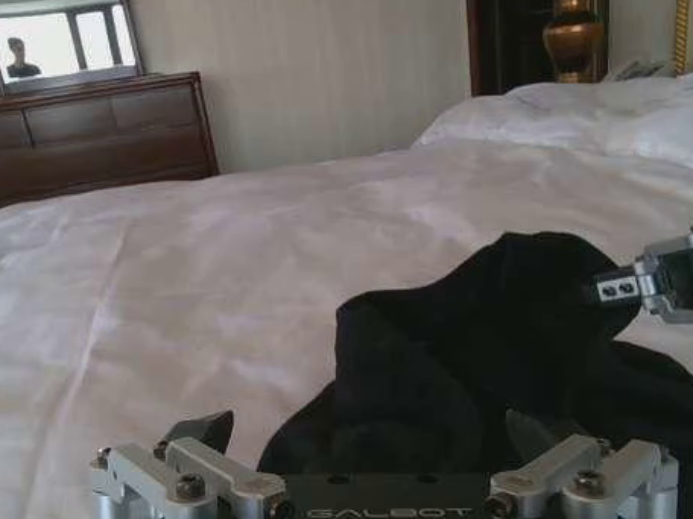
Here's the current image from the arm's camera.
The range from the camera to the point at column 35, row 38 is 283.8 cm.
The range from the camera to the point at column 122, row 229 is 88.2 cm.
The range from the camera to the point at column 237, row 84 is 318.3 cm.
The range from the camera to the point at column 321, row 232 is 77.1 cm.
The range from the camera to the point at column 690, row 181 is 76.0 cm.
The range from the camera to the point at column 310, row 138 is 336.3 cm.
